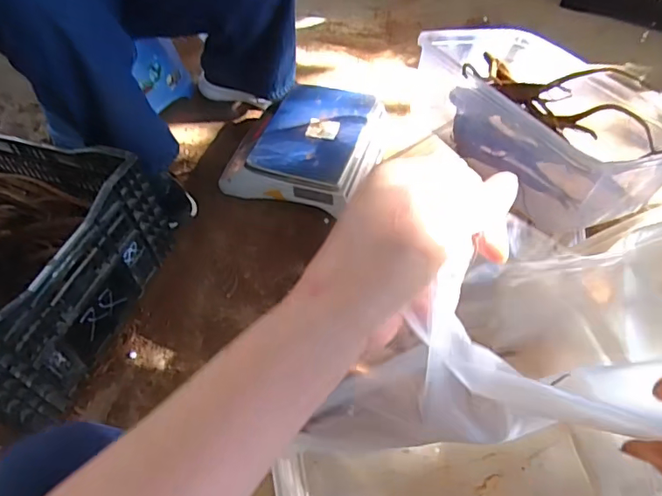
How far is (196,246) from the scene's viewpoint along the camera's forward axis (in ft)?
3.189

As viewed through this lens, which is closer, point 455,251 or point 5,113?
point 455,251

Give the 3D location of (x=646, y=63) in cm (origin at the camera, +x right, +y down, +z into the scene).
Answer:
(77.3, -45.3, 122.8)

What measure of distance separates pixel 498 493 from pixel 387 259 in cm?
47.9

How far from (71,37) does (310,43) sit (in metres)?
0.785

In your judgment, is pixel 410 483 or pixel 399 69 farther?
pixel 399 69

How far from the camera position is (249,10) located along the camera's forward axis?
0.905 m

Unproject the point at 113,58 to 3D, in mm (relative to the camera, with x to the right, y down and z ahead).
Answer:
(-336, -293, 773)

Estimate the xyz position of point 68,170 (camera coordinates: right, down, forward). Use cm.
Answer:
(-45.1, -13.3, 86.2)

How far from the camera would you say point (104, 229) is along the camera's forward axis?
761 millimetres

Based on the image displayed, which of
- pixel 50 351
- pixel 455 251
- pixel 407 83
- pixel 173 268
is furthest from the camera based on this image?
pixel 407 83

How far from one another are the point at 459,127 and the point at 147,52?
2.377ft

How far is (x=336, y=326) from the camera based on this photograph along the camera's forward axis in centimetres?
20.4

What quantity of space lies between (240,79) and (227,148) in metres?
0.173

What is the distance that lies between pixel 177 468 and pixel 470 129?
0.619 meters

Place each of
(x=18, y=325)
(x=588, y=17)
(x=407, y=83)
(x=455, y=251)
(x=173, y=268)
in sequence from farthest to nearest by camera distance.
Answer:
1. (x=588, y=17)
2. (x=407, y=83)
3. (x=173, y=268)
4. (x=18, y=325)
5. (x=455, y=251)

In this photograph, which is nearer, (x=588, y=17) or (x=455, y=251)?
(x=455, y=251)

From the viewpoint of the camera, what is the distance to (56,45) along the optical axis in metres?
0.695

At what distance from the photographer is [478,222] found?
0.237m

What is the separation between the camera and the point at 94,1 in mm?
730

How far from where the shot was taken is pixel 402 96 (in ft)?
3.933

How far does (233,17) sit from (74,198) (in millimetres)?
434

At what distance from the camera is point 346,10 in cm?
145.0
